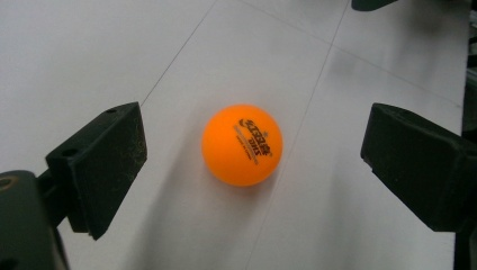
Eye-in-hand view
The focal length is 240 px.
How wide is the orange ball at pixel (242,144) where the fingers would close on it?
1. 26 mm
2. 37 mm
2
